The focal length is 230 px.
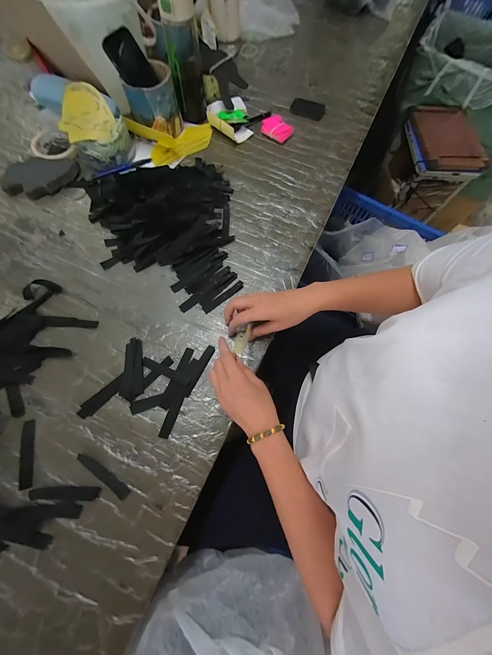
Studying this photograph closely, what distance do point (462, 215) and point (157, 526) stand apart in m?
2.040

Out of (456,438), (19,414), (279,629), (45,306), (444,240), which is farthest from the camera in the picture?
(444,240)

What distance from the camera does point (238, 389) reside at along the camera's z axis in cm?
32.4

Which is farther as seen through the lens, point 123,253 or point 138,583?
point 123,253

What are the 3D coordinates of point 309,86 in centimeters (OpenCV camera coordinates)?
(18.2, -68.7, 67.3)

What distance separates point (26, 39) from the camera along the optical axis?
48.2 cm

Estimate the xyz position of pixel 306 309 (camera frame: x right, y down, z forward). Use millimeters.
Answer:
(95, -28, 368)

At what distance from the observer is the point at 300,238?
489 mm

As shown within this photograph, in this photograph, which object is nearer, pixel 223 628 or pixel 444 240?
pixel 223 628

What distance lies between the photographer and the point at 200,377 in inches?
15.42

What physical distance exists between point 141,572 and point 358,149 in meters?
0.913

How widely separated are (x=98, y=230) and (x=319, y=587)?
66.4cm

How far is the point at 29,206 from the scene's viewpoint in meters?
0.500

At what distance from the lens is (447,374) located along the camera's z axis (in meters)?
0.175

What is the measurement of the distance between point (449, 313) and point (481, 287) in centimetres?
3.2

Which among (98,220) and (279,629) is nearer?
(279,629)

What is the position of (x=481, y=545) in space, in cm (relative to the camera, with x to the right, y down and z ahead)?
(12.6, 11.7, 12.5)

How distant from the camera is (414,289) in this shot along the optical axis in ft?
1.134

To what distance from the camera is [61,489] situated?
1.089 feet

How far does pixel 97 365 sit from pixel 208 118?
62.5 cm

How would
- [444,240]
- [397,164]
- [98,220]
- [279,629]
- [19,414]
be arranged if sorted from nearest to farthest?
1. [279,629]
2. [19,414]
3. [98,220]
4. [444,240]
5. [397,164]

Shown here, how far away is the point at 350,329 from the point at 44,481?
606 millimetres

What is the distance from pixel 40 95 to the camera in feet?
1.560
